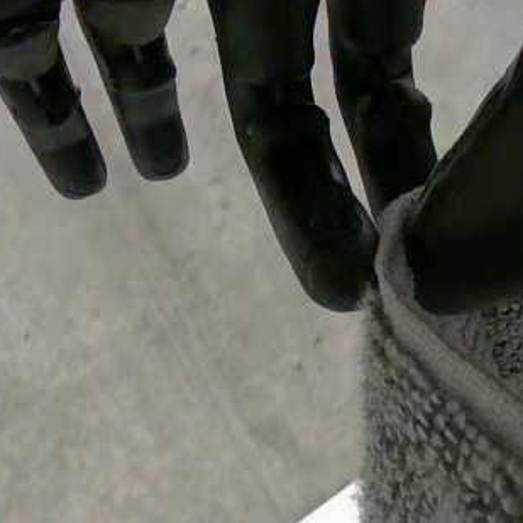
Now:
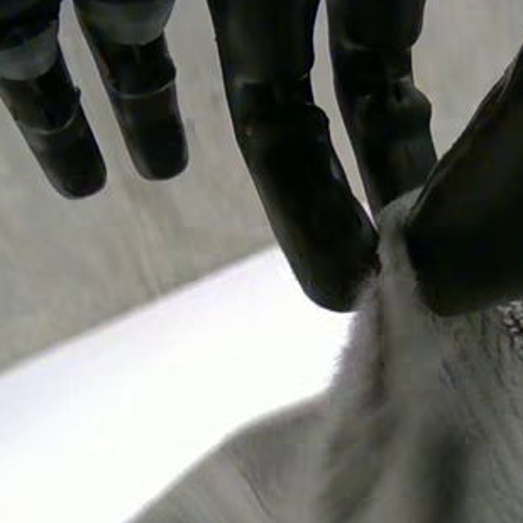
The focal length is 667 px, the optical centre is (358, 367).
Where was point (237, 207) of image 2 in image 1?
[350, 427]
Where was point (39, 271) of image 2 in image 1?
[187, 522]
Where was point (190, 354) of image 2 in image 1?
out of view
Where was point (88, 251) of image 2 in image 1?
[226, 495]
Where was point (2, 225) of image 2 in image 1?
[153, 489]
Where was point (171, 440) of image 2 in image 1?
out of view
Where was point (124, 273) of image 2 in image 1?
[258, 508]
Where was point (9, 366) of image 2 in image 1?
out of view
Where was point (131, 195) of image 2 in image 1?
[256, 438]
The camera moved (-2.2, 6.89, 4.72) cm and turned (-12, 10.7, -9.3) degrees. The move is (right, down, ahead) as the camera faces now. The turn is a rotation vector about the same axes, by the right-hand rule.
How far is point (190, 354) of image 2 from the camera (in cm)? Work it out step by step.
In image 1: out of view, so can't triangulate
Estimated depth ~ 53.8 cm
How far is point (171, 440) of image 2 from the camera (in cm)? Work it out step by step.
In image 1: out of view, so can't triangulate
Estimated depth ~ 41.7 cm
